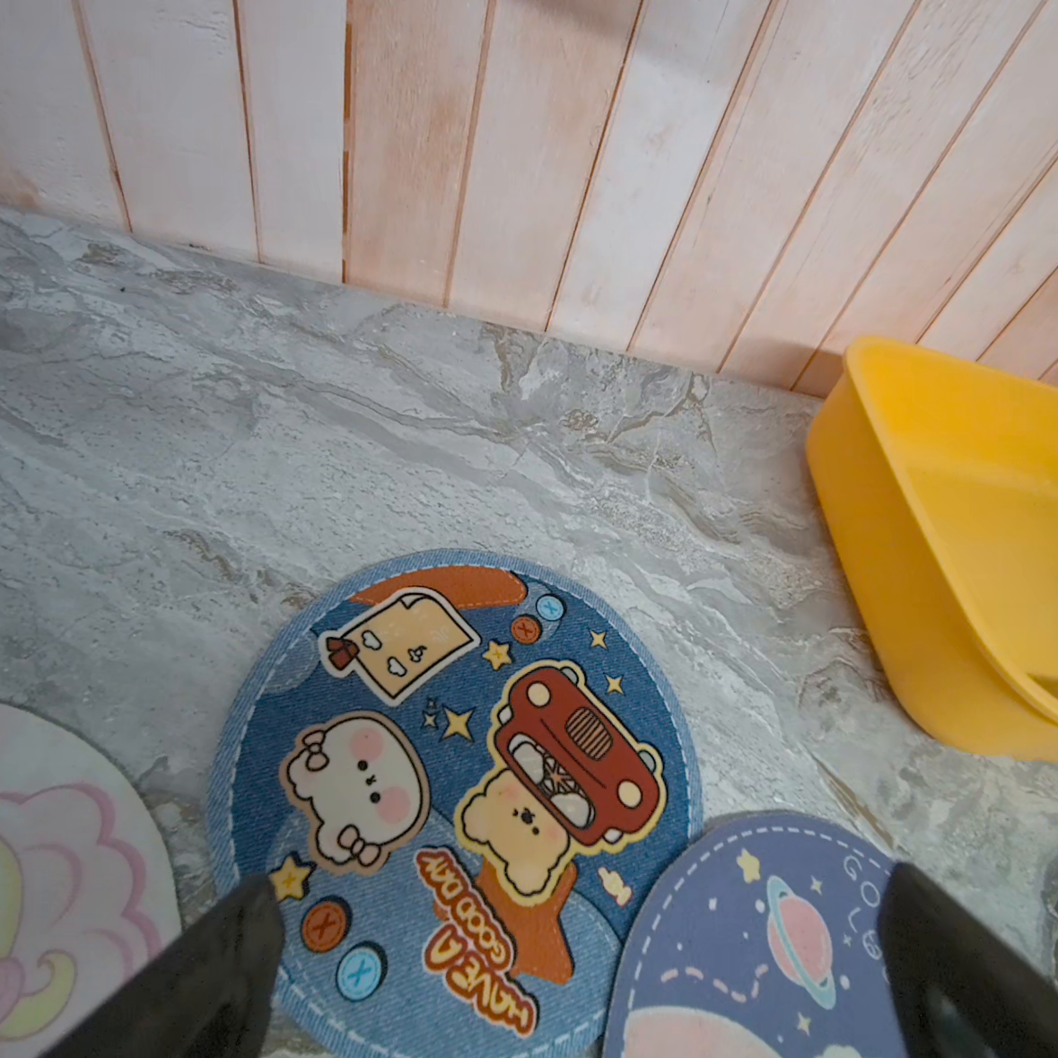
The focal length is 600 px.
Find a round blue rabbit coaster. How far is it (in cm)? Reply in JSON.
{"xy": [455, 768], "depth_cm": 22.7}
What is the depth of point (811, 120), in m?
0.346
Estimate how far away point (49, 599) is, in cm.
21.5
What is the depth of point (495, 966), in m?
0.195
